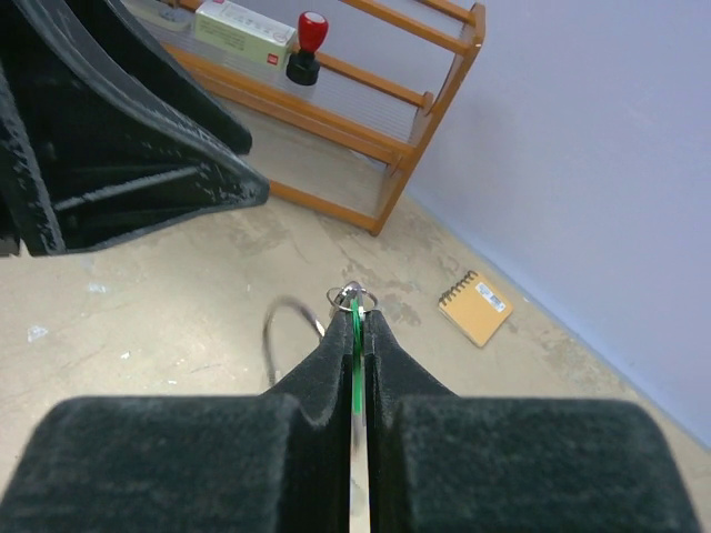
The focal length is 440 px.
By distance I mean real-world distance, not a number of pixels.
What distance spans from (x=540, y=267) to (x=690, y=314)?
203mm

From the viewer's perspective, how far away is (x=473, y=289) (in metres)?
0.642

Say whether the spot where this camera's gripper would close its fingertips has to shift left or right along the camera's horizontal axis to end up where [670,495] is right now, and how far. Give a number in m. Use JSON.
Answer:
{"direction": "right", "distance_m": 0.022}

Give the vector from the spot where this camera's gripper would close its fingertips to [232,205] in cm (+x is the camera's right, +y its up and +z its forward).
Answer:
(-5.2, 4.3, 2.9)

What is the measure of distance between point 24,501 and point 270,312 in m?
0.501

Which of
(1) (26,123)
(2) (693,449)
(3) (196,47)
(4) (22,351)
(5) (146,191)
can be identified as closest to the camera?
(1) (26,123)

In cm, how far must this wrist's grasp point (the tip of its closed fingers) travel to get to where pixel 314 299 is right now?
40.9

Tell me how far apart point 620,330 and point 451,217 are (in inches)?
12.21

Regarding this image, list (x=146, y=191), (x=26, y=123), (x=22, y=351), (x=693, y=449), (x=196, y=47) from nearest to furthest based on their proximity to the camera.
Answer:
1. (x=26, y=123)
2. (x=146, y=191)
3. (x=22, y=351)
4. (x=196, y=47)
5. (x=693, y=449)

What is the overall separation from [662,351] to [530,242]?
243 millimetres

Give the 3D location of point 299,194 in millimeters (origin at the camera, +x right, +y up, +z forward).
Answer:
(-91, 110, 622)

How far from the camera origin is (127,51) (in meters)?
0.156

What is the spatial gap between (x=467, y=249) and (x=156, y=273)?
1.503ft

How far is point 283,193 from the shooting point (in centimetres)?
61.9

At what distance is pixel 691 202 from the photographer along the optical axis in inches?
20.38

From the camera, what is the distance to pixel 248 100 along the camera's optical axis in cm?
71.3

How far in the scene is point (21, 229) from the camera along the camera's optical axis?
0.134 meters

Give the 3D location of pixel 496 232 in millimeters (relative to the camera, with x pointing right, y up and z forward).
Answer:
(215, 64, 704)

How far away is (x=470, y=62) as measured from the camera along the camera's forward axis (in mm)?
432

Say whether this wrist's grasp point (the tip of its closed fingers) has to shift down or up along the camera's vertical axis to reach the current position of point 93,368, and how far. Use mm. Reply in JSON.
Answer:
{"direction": "down", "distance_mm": 78}

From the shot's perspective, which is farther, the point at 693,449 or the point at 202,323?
the point at 693,449

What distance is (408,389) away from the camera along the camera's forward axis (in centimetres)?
8.1

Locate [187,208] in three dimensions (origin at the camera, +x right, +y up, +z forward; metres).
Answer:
(-0.068, 0.025, 0.169)

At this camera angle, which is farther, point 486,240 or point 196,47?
point 486,240

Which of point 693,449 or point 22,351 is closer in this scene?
point 22,351

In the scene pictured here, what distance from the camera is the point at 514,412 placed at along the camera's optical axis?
0.033 meters

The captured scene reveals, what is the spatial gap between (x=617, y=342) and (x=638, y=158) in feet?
0.938
